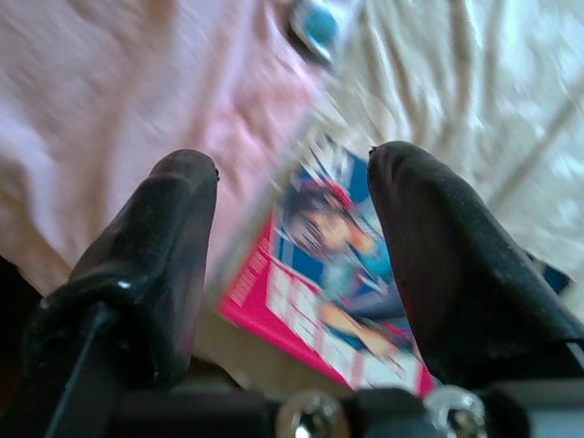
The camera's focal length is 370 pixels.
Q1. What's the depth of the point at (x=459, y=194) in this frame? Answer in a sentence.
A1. The point at (x=459, y=194) has a depth from the camera of 6.5 cm.

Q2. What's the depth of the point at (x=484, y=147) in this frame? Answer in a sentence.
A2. The point at (x=484, y=147) has a depth from the camera of 29.4 cm.

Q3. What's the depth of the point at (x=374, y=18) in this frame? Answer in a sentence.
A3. The point at (x=374, y=18) has a depth from the camera of 29.7 cm.

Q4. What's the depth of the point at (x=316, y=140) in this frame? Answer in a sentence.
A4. The point at (x=316, y=140) has a depth from the camera of 27.0 cm.

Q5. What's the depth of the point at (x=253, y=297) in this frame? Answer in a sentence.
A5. The point at (x=253, y=297) has a depth from the camera of 25.8 cm.

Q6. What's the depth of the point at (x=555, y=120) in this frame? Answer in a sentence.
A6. The point at (x=555, y=120) has a depth from the camera of 30.2 cm.

